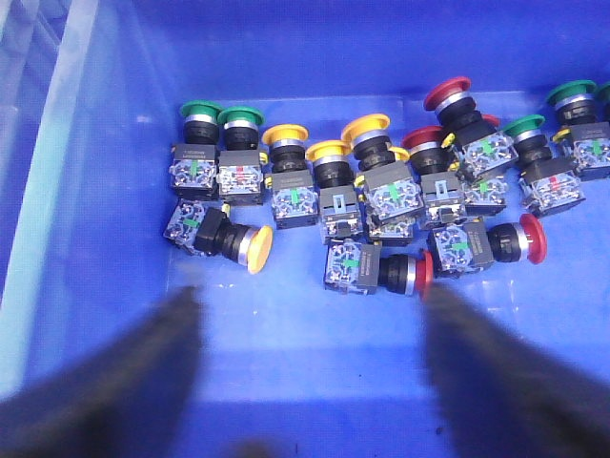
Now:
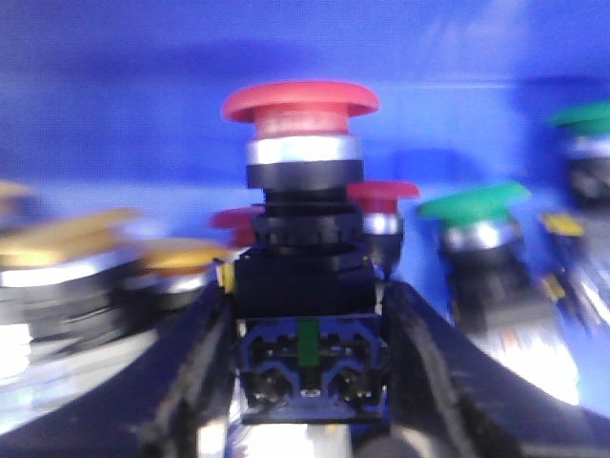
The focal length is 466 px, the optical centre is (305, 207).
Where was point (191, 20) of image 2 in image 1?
[415, 36]
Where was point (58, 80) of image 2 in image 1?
[320, 77]
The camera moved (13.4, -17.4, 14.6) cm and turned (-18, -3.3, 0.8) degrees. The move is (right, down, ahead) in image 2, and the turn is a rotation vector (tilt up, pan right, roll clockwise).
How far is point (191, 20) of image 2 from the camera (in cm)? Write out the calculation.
Match in image 1: (415, 36)
Lens distortion: small
Corrected for the turn = (415, 36) rotated by (18, 3.3, -0.8) degrees = (465, -167)
Disparity in x = 465 - 191 = 274 px
Pixels from centre = 465 - 305 = 160 px
Depth = (focal length × move right - pixels from centre × move ahead) / disparity = (466 × 13.4 - 160 × 14.6) / 274 = (6244.4 - 2336) / 274 = 3908.4 / 274 = 14.3 cm
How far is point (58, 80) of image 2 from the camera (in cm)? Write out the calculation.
Match in image 1: (320, 77)
Lens distortion: small
Corrected for the turn = (320, 77) rotated by (18, 3.3, -0.8) degrees = (348, -104)
Disparity in x = 348 - 58 = 290 px
Pixels from centre = 348 - 305 = 43 px
Depth = (focal length × move right - pixels from centre × move ahead) / disparity = (466 × 13.4 - 43 × 14.6) / 290 = (6244.4 - 627.8) / 290 = 5616.6 / 290 = 19.4 cm
